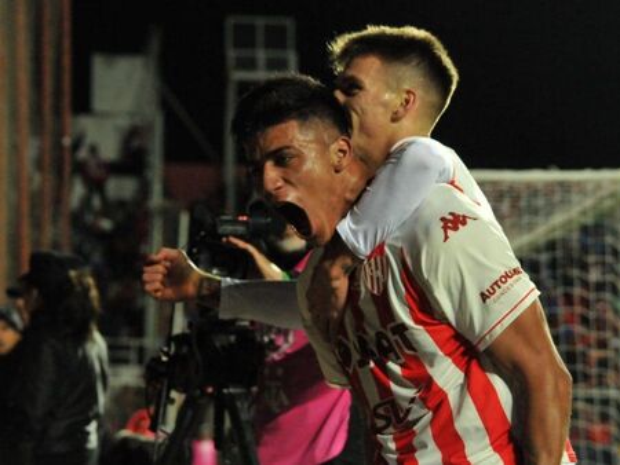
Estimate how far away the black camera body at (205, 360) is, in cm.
796.1
